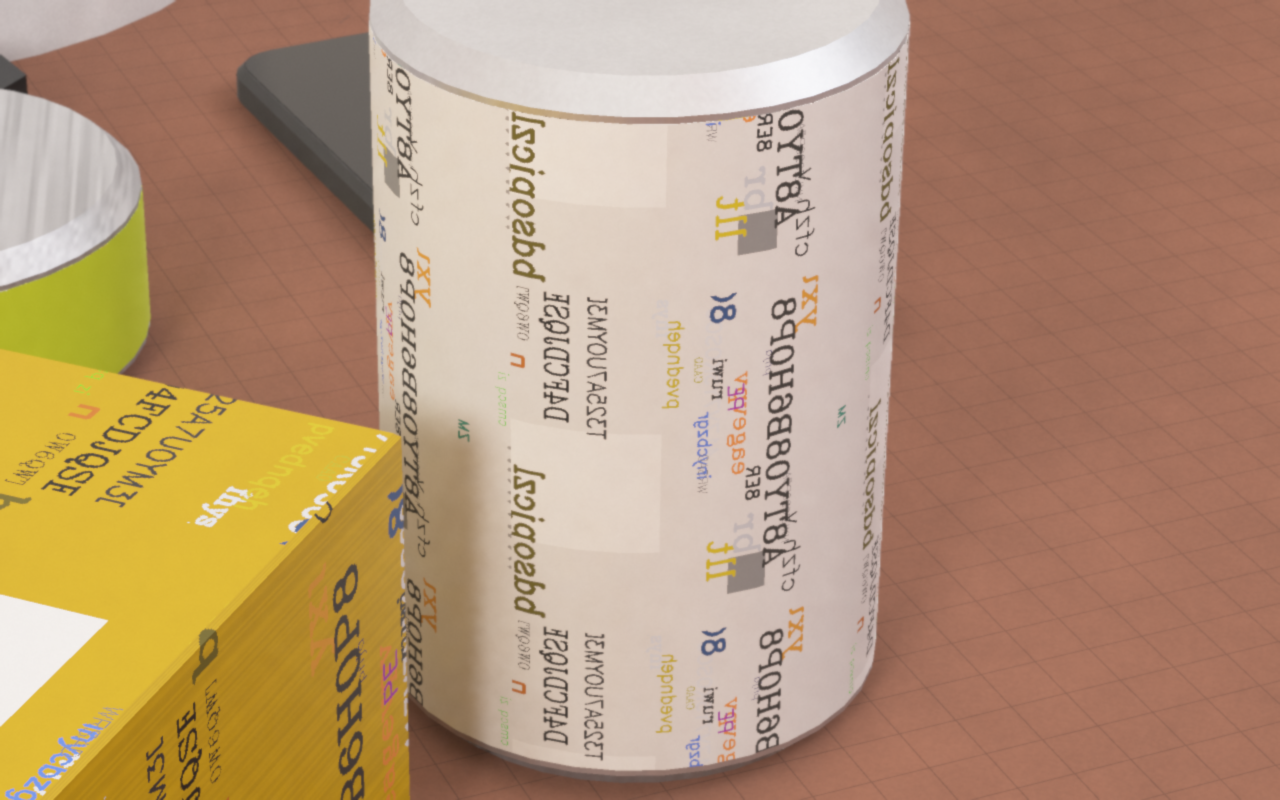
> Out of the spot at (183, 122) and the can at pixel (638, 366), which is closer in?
can at pixel (638, 366)
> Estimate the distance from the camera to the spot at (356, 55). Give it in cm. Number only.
69.9
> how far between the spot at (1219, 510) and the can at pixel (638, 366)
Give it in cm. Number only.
14.5
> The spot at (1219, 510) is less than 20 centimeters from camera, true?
Nope
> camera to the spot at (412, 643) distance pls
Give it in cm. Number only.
49.3
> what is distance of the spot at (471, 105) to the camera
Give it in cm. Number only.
44.0
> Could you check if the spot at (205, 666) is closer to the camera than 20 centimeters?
Nope
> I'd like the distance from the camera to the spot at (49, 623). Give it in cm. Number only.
39.2
